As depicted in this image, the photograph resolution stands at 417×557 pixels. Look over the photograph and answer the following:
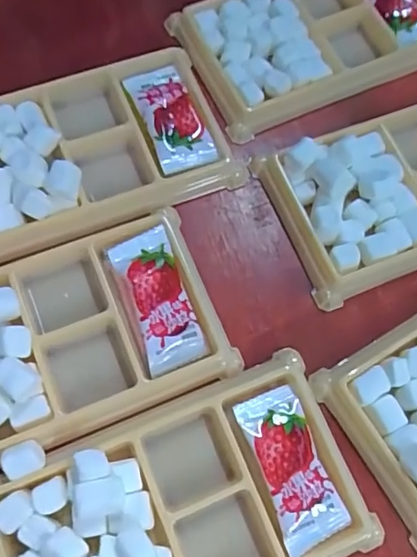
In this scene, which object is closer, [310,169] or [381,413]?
[381,413]

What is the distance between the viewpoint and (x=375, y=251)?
0.240 metres

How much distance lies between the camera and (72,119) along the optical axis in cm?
26.3

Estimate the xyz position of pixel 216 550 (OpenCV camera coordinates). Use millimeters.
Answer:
(3, 104, 199)

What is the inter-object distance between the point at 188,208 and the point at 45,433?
0.378 ft

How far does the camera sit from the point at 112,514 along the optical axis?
0.187 metres

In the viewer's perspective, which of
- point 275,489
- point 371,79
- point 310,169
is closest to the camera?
point 275,489

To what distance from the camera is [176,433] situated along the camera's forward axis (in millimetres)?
210

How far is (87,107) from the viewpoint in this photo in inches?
10.35

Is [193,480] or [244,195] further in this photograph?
[244,195]

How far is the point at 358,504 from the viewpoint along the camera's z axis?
0.200 metres

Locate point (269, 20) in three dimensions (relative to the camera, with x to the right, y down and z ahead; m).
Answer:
(0.030, -0.129, 0.273)

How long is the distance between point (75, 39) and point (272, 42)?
0.103m

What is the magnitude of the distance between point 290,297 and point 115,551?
123mm

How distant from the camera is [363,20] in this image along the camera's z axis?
0.289m

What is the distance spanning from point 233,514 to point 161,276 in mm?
98

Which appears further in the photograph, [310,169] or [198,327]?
[310,169]

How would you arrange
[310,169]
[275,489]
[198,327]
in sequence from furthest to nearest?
[310,169]
[198,327]
[275,489]

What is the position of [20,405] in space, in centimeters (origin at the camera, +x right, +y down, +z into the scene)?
(-7.1, 4.8, 19.7)

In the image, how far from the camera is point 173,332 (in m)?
0.217

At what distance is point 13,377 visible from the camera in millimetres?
195

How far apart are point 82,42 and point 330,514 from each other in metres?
0.255

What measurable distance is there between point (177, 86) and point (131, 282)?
0.103 m
